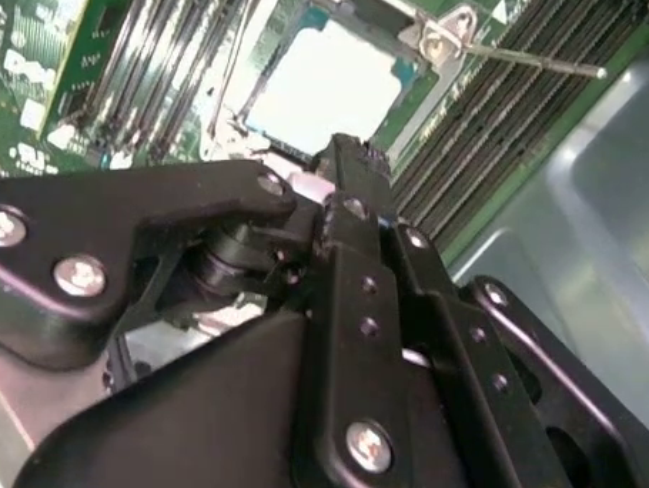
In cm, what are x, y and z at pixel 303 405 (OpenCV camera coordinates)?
(-0.3, 2.0, 7.0)

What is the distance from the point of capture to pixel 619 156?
0.20 meters

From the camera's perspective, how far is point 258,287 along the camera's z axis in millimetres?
113

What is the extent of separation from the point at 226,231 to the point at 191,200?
1.1cm

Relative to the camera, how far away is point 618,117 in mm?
210

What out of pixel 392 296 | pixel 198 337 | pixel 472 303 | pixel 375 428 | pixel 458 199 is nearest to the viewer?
pixel 375 428

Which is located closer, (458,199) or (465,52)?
(465,52)

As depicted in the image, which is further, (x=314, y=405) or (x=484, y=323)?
(x=484, y=323)

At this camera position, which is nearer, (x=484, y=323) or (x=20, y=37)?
(x=484, y=323)

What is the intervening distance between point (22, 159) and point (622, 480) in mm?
234

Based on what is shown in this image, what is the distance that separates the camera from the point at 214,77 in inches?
8.21

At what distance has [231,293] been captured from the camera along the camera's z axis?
0.11 meters

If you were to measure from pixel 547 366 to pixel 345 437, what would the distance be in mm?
58

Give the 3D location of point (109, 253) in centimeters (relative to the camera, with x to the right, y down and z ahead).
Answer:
(-2.8, 0.1, 7.4)

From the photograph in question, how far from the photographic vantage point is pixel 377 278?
9.6 cm

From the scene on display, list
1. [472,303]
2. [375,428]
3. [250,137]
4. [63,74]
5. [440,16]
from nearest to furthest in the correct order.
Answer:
[375,428] → [472,303] → [63,74] → [440,16] → [250,137]

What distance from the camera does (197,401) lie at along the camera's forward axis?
0.07m

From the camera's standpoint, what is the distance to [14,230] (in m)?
0.07

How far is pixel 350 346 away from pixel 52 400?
0.121 feet

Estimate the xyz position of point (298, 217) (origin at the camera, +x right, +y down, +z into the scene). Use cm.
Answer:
(-0.5, -0.6, 11.9)

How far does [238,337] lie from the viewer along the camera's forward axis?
7.8 centimetres

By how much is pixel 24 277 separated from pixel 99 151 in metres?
0.16

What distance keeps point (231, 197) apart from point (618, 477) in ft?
0.25
